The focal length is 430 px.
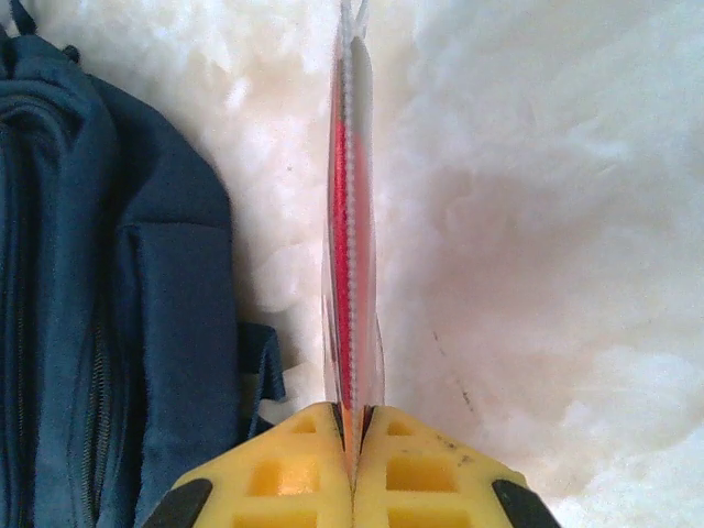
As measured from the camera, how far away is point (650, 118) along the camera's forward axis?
12.3 cm

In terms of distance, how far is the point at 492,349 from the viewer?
0.150m

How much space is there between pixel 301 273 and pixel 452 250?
7.0 cm

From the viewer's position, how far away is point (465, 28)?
150 mm

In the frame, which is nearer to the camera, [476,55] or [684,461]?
[684,461]

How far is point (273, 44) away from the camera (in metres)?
0.199

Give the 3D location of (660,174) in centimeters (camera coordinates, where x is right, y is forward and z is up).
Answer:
(8.8, 12.2, 2.7)

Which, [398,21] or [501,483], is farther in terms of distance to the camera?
[398,21]

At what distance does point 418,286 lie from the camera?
0.537ft

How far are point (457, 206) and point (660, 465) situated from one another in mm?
100

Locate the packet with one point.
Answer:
(350,220)

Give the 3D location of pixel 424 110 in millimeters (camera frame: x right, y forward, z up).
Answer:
(27, 160, 59)

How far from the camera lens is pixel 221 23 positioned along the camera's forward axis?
0.217m

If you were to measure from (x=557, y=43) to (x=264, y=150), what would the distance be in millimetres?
127

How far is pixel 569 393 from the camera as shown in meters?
0.137

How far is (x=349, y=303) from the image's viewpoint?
73 mm

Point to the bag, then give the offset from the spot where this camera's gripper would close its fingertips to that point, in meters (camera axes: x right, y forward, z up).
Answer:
[110,275], offset (-0.098, 0.080, 0.033)

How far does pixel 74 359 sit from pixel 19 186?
89mm

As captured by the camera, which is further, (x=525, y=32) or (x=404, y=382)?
(x=404, y=382)
